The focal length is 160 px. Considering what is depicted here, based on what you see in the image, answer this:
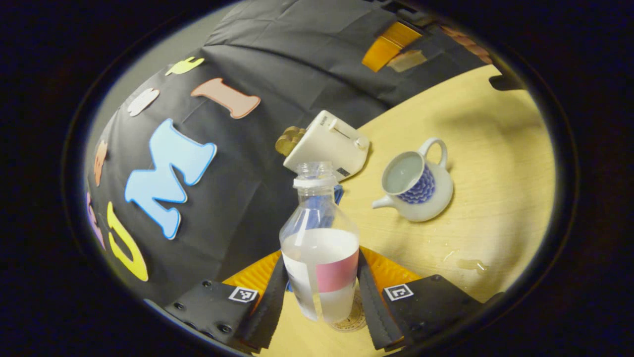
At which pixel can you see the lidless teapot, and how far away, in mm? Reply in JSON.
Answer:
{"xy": [417, 182], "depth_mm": 125}

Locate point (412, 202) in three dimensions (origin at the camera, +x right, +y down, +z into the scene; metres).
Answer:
(0.097, 0.023, 0.138)

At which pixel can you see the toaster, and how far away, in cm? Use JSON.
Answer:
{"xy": [328, 145], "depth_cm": 32.5}

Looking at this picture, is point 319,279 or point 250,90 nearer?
point 319,279

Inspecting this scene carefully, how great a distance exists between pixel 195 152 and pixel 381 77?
2.349ft

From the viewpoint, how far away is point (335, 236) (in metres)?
0.098

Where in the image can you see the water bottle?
[319, 248]

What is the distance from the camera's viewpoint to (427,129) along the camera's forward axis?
0.748 feet

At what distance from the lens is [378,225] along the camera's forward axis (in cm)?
22.2

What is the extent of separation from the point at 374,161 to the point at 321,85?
40.0cm

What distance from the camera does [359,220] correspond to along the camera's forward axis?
0.270m

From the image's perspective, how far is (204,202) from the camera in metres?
0.387

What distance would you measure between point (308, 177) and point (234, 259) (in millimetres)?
480

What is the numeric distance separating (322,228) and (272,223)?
1.350 ft

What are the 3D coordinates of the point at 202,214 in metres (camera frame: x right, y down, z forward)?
(-0.345, 0.112, 0.379)

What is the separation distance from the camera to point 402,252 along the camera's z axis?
155 mm

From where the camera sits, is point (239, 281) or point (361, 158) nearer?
point (239, 281)

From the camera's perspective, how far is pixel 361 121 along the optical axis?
57.1 centimetres

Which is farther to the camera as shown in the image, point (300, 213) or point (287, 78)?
point (287, 78)

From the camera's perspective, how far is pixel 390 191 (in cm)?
15.2
